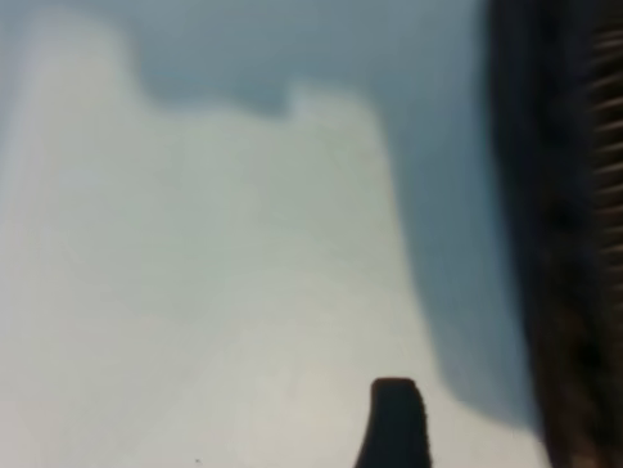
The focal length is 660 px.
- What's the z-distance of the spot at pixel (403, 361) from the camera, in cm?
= 21.3
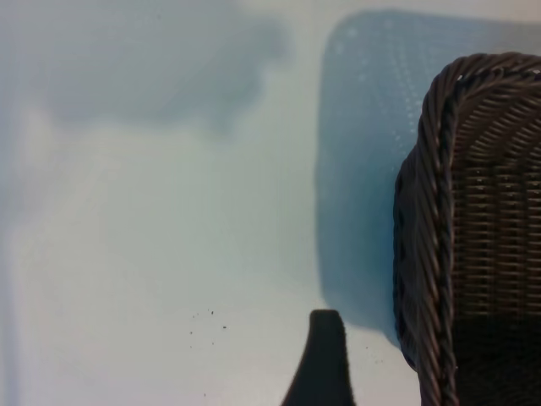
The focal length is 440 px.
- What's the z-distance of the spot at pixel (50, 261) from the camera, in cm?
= 24.2
